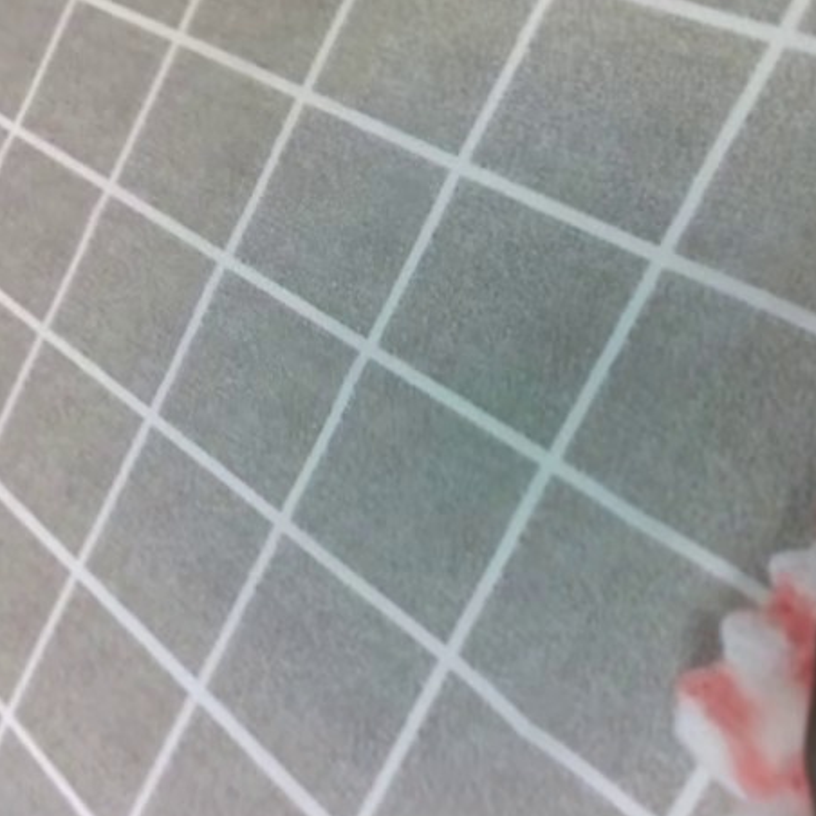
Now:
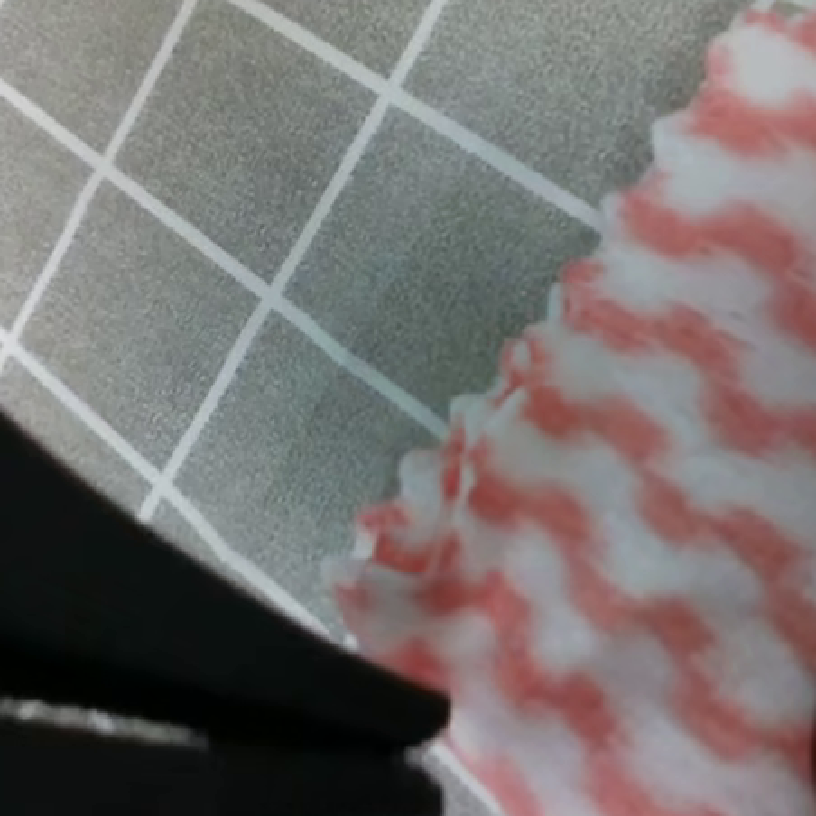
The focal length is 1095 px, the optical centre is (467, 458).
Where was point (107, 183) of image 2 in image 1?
[372, 364]
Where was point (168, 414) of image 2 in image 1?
[449, 585]
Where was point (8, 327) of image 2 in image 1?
[278, 507]
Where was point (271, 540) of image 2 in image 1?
[571, 711]
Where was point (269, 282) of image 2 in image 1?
[548, 449]
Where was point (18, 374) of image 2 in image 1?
[291, 552]
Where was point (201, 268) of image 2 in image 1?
[474, 439]
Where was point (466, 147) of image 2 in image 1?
[752, 303]
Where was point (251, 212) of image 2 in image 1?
[524, 381]
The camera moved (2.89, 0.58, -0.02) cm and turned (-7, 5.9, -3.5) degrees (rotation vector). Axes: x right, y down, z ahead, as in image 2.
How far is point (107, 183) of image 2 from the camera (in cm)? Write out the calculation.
In image 1: (372, 364)
Lens distortion: small
Corrected for the turn = (372, 364) rotated by (7, -5.9, 3.5) degrees = (264, 215)
Disparity in x = 264 - 107 = 157 px
Pixels from centre = 264 - 467 = -203 px
Depth = (focal length × move right - pixels from centre × move ahead) / disparity = (1095 × 2.89 - (-203) × (-0.02)) / 157 = (3164.55 - 4.06) / 157 = 3160.49 / 157 = 20.1 cm
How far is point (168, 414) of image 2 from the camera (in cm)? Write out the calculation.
In image 1: (449, 585)
Lens distortion: small
Corrected for the turn = (449, 585) rotated by (7, -5.9, 3.5) degrees = (332, 446)
Disparity in x = 332 - 168 = 164 px
Pixels from centre = 332 - 467 = -135 px
Depth = (focal length × move right - pixels from centre × move ahead) / disparity = (1095 × 2.89 - (-135) × (-0.02)) / 164 = (3164.55 - 2.7) / 164 = 3161.85 / 164 = 19.3 cm
